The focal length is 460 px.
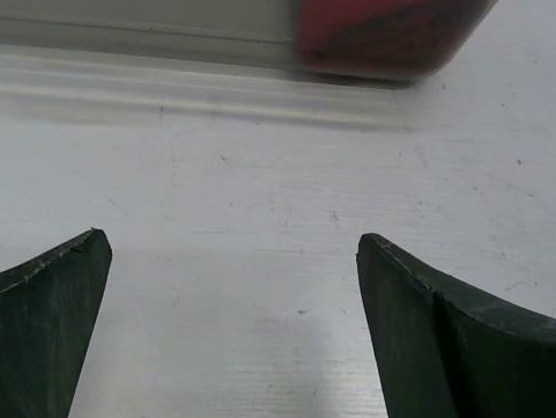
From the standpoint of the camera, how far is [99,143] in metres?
0.238

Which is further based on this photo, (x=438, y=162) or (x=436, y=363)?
(x=438, y=162)

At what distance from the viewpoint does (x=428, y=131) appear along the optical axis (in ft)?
0.863

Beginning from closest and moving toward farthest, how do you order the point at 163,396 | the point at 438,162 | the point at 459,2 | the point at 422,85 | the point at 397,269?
the point at 397,269 < the point at 163,396 < the point at 459,2 < the point at 438,162 < the point at 422,85

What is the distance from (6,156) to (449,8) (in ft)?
0.764

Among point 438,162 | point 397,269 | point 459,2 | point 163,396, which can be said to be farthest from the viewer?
point 438,162

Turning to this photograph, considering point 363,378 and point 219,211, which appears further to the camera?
point 219,211

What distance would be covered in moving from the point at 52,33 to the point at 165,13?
76 millimetres

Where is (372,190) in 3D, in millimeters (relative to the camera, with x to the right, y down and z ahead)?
(49, -10, 239)

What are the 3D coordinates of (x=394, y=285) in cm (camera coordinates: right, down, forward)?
(2.8, 1.9, 11.4)

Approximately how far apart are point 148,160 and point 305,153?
0.084m

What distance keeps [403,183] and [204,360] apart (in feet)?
0.442

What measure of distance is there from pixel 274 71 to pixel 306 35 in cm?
4.1

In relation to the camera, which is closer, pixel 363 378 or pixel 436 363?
pixel 436 363

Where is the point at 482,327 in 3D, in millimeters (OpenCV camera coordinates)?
(33, 19, 76)

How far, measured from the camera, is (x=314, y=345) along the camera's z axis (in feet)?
0.641

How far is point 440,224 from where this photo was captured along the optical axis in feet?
0.761

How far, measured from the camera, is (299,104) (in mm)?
265

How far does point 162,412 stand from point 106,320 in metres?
0.045

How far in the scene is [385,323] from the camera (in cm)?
12.3

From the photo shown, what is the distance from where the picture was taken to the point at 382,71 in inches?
10.27

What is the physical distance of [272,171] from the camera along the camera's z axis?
0.784 ft

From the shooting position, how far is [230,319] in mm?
198
